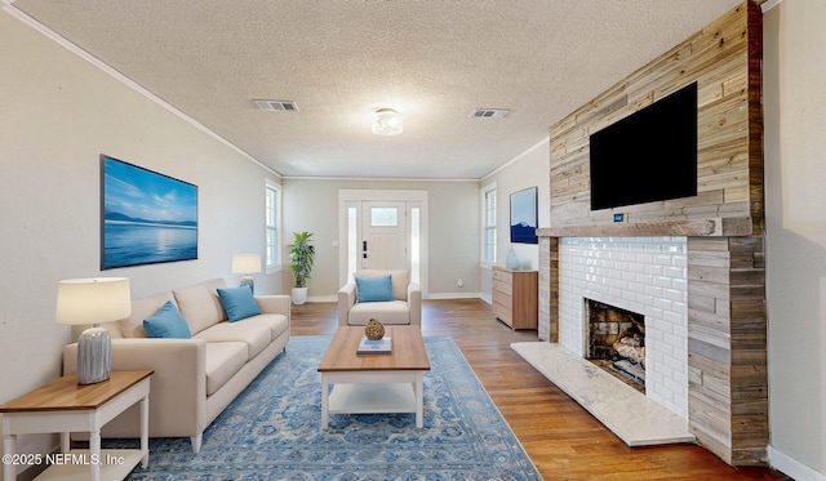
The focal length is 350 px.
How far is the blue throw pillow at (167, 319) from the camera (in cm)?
243.7
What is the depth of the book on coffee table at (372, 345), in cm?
261.1
